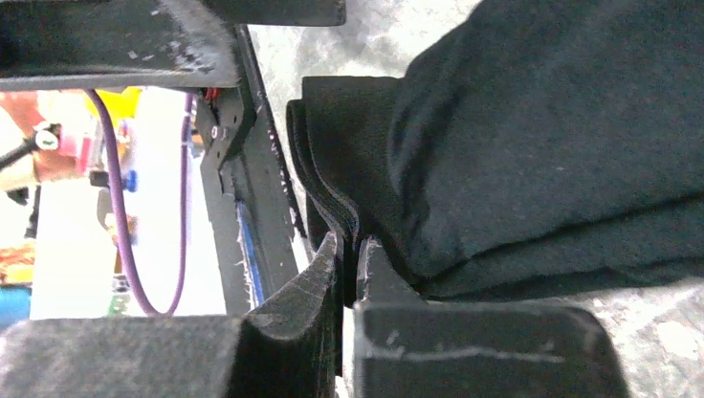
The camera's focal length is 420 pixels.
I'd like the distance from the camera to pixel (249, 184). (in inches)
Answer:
12.0 in
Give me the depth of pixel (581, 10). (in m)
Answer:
0.099 m
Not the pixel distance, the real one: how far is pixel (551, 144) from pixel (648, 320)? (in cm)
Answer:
4.9 cm
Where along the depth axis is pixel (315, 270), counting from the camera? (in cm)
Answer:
10.8 cm
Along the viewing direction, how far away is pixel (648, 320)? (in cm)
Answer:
9.7 cm
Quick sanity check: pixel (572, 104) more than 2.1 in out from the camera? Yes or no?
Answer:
yes
